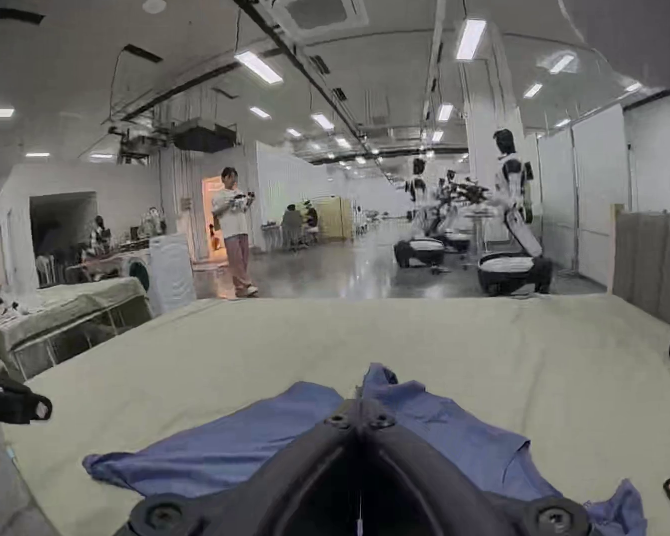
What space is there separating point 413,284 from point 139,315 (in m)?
2.769

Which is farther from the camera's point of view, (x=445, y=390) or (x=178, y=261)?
(x=178, y=261)

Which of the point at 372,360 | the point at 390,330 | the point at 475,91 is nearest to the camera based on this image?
the point at 372,360

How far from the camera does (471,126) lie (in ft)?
16.669

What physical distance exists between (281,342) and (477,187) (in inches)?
83.24

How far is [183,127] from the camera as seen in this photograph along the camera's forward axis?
5.764m

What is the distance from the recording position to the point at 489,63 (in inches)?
178.47

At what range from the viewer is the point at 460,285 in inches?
111.19

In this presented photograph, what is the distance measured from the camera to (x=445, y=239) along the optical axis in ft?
14.991

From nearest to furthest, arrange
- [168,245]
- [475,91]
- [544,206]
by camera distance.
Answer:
[168,245]
[544,206]
[475,91]

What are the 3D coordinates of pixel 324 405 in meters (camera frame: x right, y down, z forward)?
(-0.023, 0.254, 0.487)

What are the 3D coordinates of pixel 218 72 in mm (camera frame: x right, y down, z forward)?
(-2185, -3531, 4102)

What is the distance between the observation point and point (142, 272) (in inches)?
98.73

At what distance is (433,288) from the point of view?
9.472 ft

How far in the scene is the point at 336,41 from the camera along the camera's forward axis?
17.831 feet

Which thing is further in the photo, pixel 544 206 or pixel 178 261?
pixel 544 206

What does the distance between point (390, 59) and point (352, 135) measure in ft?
8.528

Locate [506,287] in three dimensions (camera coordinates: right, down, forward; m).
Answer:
(1.528, 0.166, 2.212)

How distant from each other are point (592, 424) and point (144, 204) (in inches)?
350.85

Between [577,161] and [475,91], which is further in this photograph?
[475,91]

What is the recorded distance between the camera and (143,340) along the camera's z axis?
89.7cm

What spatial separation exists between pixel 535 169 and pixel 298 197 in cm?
659.8

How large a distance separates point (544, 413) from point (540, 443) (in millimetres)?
79
